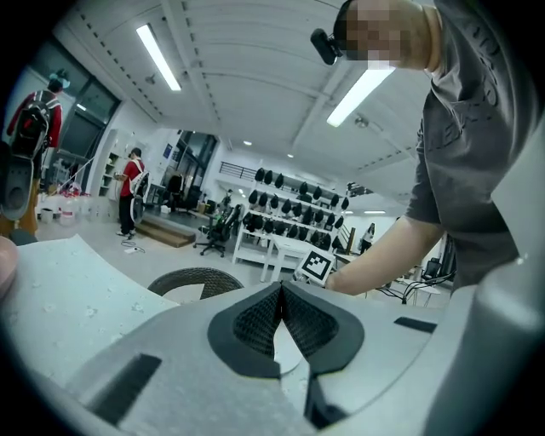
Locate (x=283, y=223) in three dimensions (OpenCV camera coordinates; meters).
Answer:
(0.109, 0.114, 2.383)

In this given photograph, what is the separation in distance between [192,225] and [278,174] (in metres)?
2.555

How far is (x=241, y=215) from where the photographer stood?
2.468 m

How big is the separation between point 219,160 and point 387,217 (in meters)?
7.088

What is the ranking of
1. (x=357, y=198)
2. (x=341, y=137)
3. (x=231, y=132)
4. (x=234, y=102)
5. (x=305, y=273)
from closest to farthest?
(x=305, y=273) < (x=234, y=102) < (x=341, y=137) < (x=231, y=132) < (x=357, y=198)

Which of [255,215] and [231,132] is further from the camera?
[231,132]

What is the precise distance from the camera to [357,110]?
1446 millimetres

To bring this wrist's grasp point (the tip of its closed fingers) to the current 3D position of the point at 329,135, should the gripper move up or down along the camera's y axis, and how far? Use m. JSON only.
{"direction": "up", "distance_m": 1.749}

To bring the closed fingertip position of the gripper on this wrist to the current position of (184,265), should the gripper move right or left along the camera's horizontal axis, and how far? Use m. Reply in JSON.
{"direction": "left", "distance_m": 1.372}

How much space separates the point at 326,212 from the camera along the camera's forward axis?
2.573 m

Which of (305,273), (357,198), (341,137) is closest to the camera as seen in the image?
(305,273)

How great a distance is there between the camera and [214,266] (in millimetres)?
1882

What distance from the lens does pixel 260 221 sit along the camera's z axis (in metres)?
2.279

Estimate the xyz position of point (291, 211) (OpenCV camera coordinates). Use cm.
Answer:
(28.5, -11.5, 253.7)

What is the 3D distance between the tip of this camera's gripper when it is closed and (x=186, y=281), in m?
0.643

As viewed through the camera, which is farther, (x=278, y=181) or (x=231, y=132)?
(x=231, y=132)

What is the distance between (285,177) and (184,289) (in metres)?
2.360

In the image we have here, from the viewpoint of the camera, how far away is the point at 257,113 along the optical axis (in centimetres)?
216.6

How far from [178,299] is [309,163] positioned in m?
3.587

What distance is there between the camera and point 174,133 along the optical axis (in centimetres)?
316.5

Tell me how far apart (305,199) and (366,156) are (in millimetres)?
1831

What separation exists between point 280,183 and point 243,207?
85.3 centimetres

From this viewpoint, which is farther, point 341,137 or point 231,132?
point 231,132

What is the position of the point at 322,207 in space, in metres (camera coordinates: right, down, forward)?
(0.913, -0.204, 2.538)

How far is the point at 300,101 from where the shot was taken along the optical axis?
1.665 m

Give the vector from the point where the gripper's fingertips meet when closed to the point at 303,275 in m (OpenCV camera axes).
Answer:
(0.049, 0.074, 0.155)

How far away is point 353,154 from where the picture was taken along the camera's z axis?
8.606ft
